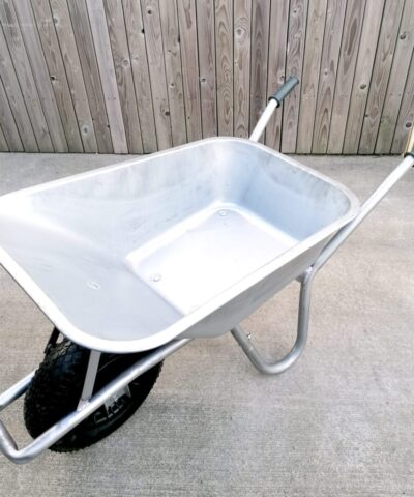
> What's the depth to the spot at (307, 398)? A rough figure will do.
It's 1.72 meters away.
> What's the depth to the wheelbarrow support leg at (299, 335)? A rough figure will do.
It's 1.70 meters away.
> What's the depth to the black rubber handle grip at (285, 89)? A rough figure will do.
It's 1.76 meters away.
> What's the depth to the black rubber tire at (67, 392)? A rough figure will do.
It's 1.38 meters away.
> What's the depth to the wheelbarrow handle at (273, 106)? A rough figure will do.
It's 1.73 meters away.
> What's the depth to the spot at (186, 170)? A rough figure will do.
It's 1.73 meters away.
